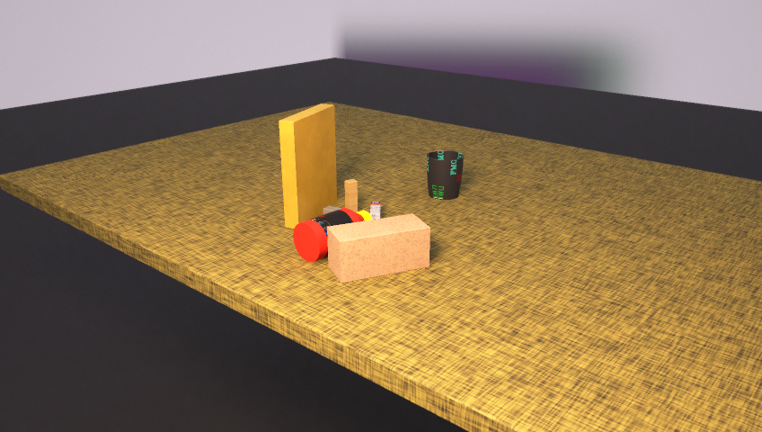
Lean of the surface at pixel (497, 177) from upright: 90 degrees
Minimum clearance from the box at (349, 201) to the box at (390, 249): 0.163 meters
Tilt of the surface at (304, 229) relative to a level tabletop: 89 degrees
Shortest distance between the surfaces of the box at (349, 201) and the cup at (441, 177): 0.141 meters
